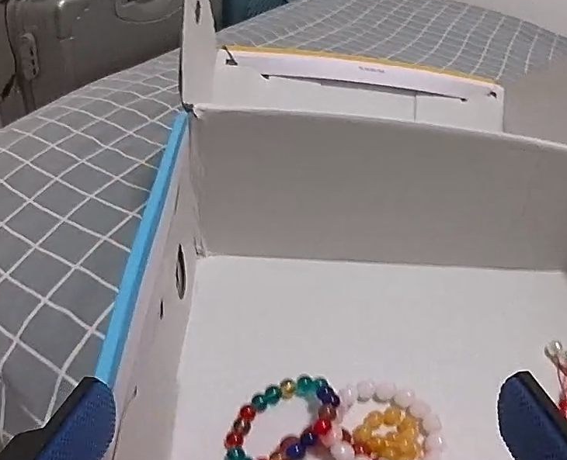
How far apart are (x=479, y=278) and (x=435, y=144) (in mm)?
125

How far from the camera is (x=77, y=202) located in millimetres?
394

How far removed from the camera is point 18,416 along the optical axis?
0.262 meters

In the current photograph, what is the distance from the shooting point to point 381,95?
0.519 metres

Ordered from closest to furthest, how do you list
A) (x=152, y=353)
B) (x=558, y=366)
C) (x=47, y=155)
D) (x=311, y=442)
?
(x=152, y=353), (x=311, y=442), (x=558, y=366), (x=47, y=155)

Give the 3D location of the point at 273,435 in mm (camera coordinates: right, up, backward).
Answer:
(-7, -114, -248)

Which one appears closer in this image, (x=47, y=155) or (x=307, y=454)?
(x=307, y=454)

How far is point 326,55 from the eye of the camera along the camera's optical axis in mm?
518

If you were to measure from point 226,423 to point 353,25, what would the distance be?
0.944m

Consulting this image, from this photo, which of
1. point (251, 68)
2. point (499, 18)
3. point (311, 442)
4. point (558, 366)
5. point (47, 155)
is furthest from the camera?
point (499, 18)

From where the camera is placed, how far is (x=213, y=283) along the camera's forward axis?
0.335 meters

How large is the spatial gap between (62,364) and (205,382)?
0.312 feet

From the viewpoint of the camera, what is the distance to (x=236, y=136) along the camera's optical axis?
0.969 ft

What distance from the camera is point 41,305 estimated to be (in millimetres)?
305

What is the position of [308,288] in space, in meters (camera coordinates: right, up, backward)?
(0.018, -0.042, -0.339)

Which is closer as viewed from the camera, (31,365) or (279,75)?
(31,365)

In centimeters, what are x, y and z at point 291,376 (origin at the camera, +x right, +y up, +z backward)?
(0.5, -8.9, -28.1)

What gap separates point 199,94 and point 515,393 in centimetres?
31.6

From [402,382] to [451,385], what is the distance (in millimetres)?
33

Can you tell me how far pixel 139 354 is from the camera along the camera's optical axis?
178mm

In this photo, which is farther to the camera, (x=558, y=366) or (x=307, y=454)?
(x=558, y=366)

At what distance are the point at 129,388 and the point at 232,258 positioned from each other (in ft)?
0.649

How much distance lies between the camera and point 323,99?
0.514 metres
